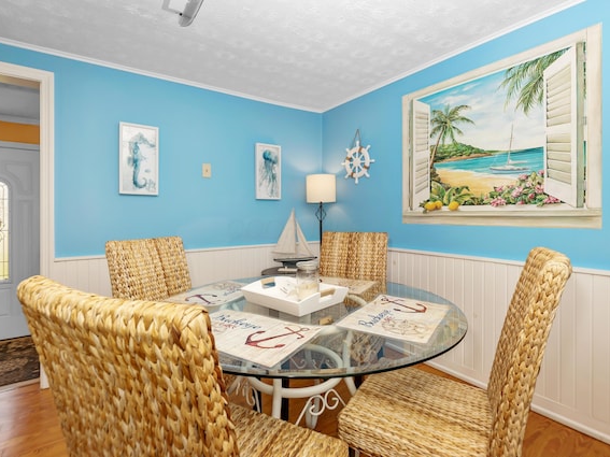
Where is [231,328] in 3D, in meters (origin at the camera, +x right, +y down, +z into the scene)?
(-0.27, 0.36, 1.22)

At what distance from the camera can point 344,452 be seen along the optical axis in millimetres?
980

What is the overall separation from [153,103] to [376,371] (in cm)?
273

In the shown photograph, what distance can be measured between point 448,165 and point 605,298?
1215mm

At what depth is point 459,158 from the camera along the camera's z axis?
2.47 metres

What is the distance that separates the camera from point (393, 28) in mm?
2155

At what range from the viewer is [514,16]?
2066mm

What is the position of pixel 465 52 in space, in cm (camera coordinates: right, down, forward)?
(113, -124, 243)

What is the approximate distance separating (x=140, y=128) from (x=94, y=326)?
2.63m

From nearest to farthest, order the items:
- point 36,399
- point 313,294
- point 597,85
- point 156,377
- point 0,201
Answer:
point 156,377 < point 313,294 < point 597,85 < point 36,399 < point 0,201

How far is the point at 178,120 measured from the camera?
2.89 m

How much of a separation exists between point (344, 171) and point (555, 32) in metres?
1.91

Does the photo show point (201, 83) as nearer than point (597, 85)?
No

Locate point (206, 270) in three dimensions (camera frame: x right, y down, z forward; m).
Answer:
(-0.89, 0.38, 3.01)

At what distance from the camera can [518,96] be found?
7.07ft

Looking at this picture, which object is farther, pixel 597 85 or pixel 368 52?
pixel 368 52

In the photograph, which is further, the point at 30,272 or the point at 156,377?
the point at 30,272

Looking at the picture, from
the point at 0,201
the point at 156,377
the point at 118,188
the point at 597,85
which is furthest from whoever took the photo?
the point at 0,201

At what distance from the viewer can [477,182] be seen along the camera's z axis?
2.37 metres

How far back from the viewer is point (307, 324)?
127cm

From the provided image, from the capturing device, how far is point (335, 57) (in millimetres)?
2534

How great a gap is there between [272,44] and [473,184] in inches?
66.5

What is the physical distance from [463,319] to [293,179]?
254 cm
